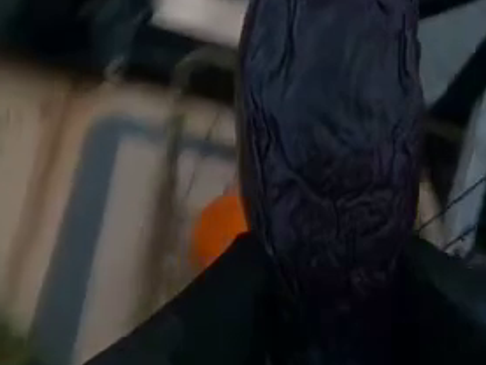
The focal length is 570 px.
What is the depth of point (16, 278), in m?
0.33
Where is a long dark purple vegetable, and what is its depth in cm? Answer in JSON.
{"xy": [327, 79], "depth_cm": 8.7}
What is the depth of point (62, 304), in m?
0.33
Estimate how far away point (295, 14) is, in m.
0.09
